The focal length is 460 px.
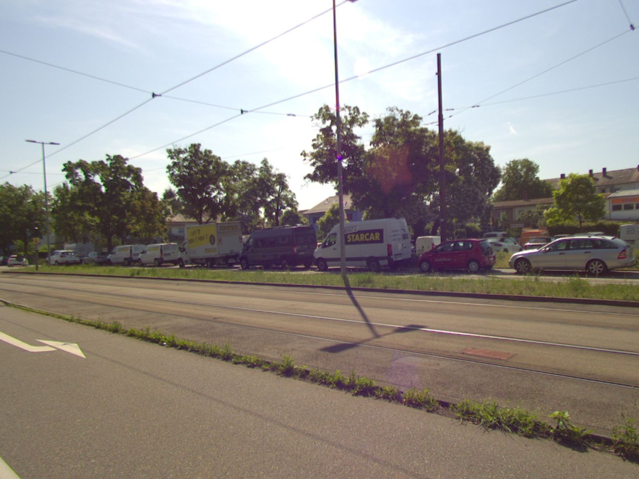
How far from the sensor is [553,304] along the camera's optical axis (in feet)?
31.4

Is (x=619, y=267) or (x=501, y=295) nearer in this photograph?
(x=501, y=295)

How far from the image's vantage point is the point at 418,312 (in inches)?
368

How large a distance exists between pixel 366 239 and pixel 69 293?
13.4m

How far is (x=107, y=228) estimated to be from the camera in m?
55.9

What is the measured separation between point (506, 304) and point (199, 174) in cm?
3246

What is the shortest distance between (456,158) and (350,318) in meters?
18.2

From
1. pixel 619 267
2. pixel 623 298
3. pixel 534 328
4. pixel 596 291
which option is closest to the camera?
pixel 534 328

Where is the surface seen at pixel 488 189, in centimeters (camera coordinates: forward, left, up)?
(5004, -1881, 543)

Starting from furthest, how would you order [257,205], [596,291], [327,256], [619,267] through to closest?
[257,205], [327,256], [619,267], [596,291]

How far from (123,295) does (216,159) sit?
866 inches

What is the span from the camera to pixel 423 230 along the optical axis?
173ft

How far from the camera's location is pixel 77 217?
179 ft

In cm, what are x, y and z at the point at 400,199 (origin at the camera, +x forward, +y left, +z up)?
(2650, -475, 230)

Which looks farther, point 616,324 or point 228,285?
point 228,285

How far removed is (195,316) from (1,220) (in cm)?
7643

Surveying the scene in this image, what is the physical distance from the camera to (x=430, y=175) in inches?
995

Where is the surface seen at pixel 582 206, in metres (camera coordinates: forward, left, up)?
(39.57, -23.39, 2.85)

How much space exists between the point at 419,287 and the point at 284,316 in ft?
14.1

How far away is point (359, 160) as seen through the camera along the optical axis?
24.9 m

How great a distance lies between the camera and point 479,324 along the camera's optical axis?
7712mm

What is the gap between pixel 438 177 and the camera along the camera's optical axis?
81.7ft

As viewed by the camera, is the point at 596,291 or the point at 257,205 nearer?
the point at 596,291
